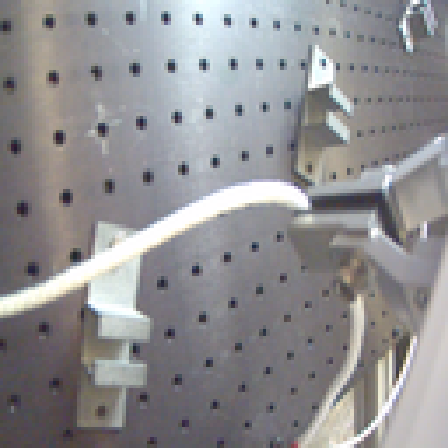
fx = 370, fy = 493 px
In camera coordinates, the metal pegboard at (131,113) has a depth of 8.1 in.
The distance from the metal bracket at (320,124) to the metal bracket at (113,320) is 7.4 in.
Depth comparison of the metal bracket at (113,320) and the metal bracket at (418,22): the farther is the metal bracket at (418,22).
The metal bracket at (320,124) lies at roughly 10.8 in from the camera.
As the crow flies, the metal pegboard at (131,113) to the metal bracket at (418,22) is 15.6 in.
